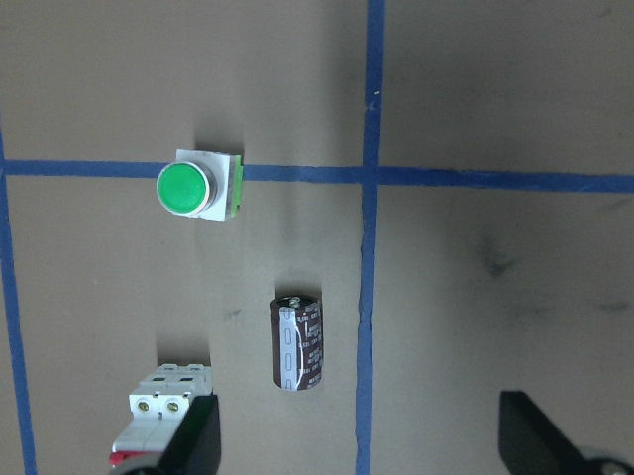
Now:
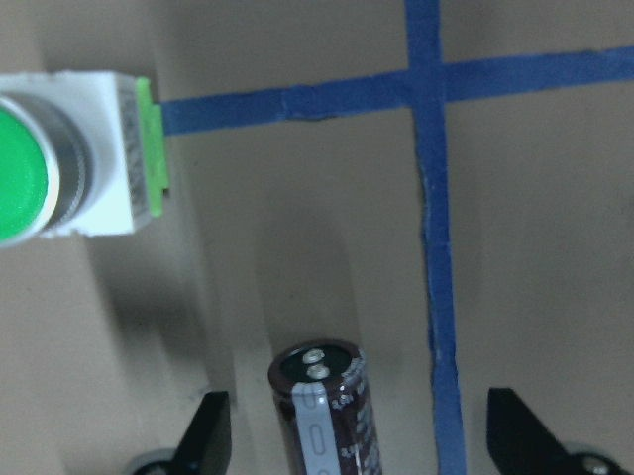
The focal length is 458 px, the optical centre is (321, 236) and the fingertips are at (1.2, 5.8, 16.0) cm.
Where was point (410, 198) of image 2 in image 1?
[357, 228]
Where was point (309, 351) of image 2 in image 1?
[293, 297]
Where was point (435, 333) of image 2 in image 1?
[362, 304]
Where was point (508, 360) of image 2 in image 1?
[400, 326]
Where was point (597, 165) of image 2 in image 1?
[455, 226]
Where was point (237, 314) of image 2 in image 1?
[261, 273]
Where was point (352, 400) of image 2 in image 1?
[308, 319]
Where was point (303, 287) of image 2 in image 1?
[297, 266]
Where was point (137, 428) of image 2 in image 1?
[198, 327]
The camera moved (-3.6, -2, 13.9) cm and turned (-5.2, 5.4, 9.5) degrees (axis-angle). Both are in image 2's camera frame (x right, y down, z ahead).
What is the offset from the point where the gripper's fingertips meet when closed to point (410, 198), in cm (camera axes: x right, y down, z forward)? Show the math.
Match in image 1: (357, 228)
Lens distortion: small
With the camera's turn undone = (357, 228) rotated by (5.2, -5.4, -9.5) degrees = (309, 184)
Parallax in x = 309 − 410 = -101 px
Pixels from centre = 309 − 321 = -12 px
Depth = (focal length × move right − pixels from centre × move ahead) ÷ parallax = (458 × (-3.6) − (-12) × 13.9) ÷ (-101) = (-1648.8 − (-166.8)) ÷ (-101) = -1482 ÷ (-101) = 14.7 cm
Right of the camera = (x − centre x) × depth ÷ focal length = (410 − 321) × 14.7 ÷ 458 = 2.9 cm
Down from the camera = (y − centre y) × depth ÷ focal length = (198 − 236) × 14.7 ÷ 458 = -1.2 cm
Offset = (right, down, depth) − fingertips = (2.9, -1.2, 14.7) − (1.2, 5.8, 16.0) = (1.7, -7.0, -1.3) cm
If I closed now, would that point be between the fingertips? no
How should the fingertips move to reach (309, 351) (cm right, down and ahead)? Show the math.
Match in image 1: (293, 297)
Lens distortion: small
With the camera's turn undone = (293, 297) rotated by (5.2, -5.4, -9.5) degrees = (257, 263)
Parallax in y = 263 − 351 = -88 px
Pixels from centre = 263 − 236 = 27 px
Depth = (focal length × move down − pixels from centre × move ahead) ÷ parallax = (458 × (-2) − 27 × 13.9) ÷ (-88) = (-916 − 375.3) ÷ (-88) = -1291.3 ÷ (-88) = 14.7 cm
Right of the camera = (x − centre x) × depth ÷ focal length = (309 − 321) × 14.7 ÷ 458 = -0.4 cm
Down from the camera = (y − centre y) × depth ÷ focal length = (351 − 236) × 14.7 ÷ 458 = 3.7 cm
Offset = (right, down, depth) − fingertips = (-0.4, 3.7, 14.7) − (1.2, 5.8, 16.0) = (-1.6, -2.1, -1.3) cm
If I closed now, would that point be between the fingertips? no
